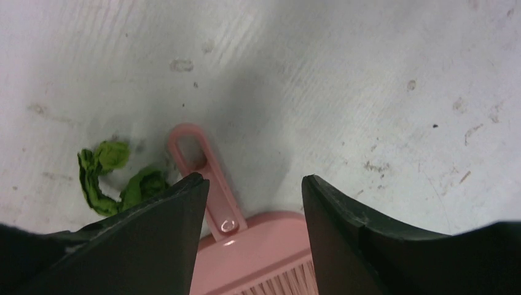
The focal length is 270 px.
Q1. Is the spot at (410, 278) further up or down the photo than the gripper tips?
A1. In the photo, the spot at (410, 278) appears further down.

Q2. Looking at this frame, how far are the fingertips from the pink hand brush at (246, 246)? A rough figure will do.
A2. Estimated at 0.07 metres.

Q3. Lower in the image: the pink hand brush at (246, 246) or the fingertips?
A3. In the image, the pink hand brush at (246, 246) appears lower than the fingertips.

